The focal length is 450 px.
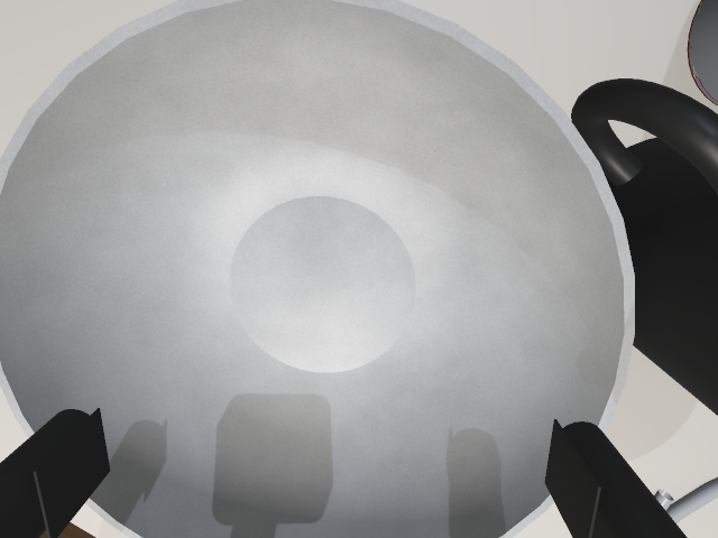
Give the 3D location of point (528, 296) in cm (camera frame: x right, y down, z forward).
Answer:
(6.1, 1.0, 16.1)

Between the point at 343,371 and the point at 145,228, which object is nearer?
the point at 145,228

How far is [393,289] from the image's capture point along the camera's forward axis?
186 millimetres

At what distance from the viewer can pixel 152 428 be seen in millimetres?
178

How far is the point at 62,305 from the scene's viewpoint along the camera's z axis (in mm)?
156

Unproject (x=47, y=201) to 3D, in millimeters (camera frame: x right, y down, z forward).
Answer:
(-96, -21, 138)

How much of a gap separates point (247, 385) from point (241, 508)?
4.8 centimetres

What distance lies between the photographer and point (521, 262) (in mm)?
160

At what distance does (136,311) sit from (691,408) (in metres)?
0.242

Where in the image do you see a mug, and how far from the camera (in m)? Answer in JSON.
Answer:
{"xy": [664, 220], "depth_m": 0.121}

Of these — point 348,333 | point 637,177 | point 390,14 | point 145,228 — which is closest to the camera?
point 390,14

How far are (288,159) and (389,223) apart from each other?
4.6cm

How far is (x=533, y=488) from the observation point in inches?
5.93

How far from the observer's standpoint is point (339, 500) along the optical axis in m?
0.184

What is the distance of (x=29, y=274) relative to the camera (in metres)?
0.144

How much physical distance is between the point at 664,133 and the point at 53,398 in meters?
0.196

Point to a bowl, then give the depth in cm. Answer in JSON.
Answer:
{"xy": [310, 272], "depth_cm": 18.5}

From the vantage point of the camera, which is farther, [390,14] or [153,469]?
[153,469]

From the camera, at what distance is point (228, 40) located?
4.89 inches
